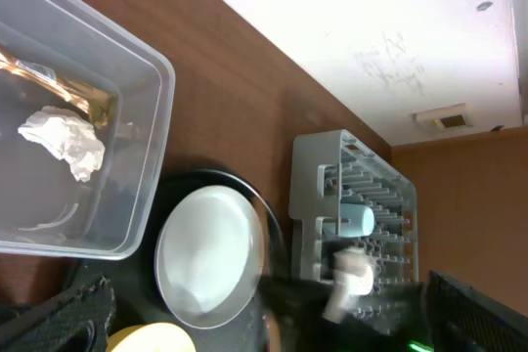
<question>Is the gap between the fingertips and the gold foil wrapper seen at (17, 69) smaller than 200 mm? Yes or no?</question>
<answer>No.</answer>
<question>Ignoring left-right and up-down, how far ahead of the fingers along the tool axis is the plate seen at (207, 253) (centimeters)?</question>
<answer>27.8</answer>
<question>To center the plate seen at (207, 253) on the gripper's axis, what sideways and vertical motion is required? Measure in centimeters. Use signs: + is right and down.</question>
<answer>-8.7, 21.8</answer>
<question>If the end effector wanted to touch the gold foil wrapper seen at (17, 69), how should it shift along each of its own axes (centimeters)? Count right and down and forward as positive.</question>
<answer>-20.4, -3.8, 19.4</answer>
